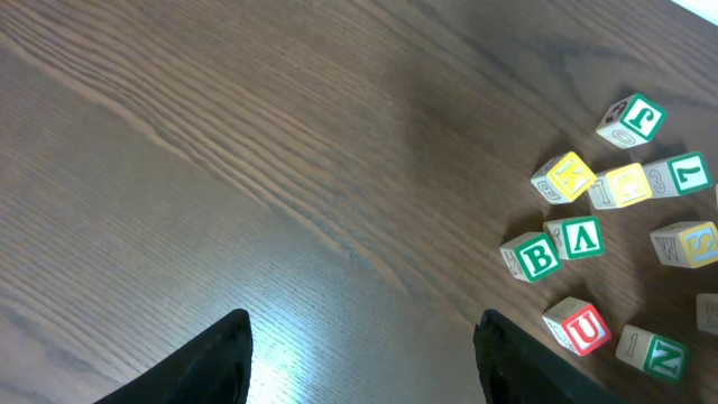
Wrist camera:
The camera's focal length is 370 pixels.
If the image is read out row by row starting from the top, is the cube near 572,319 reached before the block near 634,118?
no
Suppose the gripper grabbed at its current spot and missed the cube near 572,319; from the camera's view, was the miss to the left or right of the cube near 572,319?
left
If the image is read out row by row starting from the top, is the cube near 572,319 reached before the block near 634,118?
no
